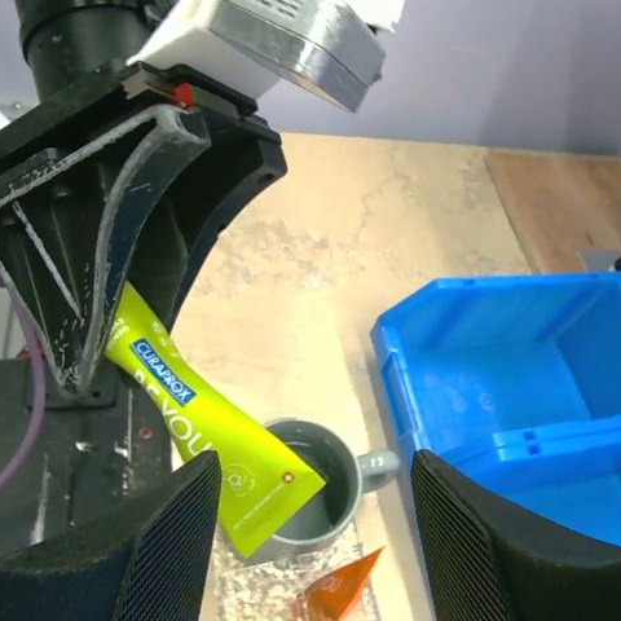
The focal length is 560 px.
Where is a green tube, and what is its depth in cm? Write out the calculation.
Pixel: (272, 481)
Edges: (108, 343), (285, 521)
Span in pixels = √((285 − 108)² + (521 − 343)²) = 251 px
Actual span ≈ 9.8 cm
Distance = focal length × actual span / span in pixels = 560 × 9.8 / 251 = 21.9 cm
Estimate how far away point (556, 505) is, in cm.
51.3
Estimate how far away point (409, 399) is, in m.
0.48
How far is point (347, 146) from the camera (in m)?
0.72
